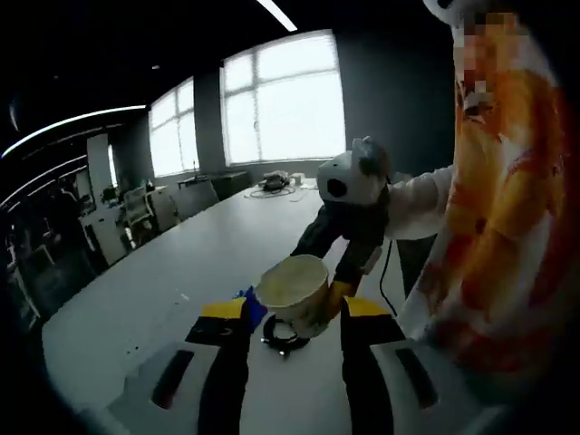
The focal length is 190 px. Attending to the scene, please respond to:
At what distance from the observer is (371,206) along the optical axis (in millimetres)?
197

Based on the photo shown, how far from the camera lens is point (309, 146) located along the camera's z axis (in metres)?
2.292

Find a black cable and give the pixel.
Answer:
(281,340)

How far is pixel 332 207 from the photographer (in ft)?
0.759

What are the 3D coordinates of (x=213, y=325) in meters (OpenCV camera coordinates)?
(-0.040, 0.054, 0.076)

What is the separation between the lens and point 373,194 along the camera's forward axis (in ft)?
0.618

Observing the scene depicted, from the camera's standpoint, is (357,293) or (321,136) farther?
(321,136)

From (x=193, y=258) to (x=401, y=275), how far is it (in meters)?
0.749

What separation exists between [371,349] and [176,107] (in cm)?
413.4

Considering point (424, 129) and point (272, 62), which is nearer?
point (424, 129)

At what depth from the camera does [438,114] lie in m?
1.479

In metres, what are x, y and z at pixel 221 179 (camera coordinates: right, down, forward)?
(-0.935, -0.455, 2.269)

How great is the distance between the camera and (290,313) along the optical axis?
15.3 centimetres

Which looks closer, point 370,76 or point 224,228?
point 224,228

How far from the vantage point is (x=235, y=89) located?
90.38 inches

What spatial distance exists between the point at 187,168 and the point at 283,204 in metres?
2.821

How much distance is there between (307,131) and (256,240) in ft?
6.126

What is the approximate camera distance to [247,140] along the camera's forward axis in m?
2.536
